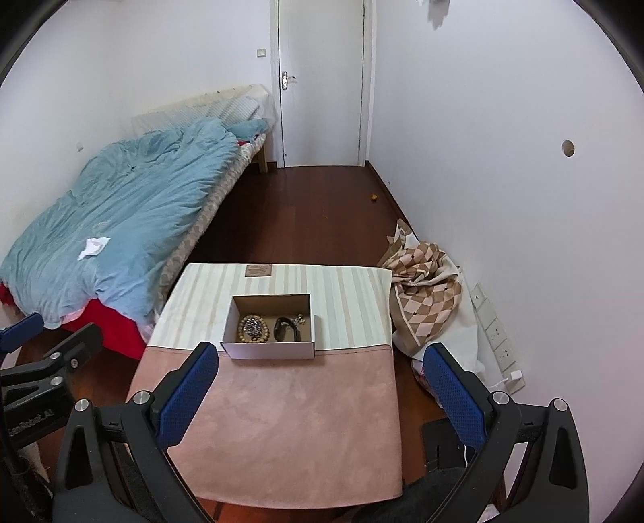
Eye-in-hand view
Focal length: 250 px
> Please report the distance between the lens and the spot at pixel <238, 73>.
approx. 166.2 cm
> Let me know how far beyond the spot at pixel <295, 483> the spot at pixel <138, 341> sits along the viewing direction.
approx. 31.6 cm
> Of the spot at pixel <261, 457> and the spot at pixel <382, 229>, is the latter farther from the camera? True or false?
true
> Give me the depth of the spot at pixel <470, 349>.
approx. 73.9 cm
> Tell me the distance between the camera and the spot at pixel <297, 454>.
approx. 34.6 cm
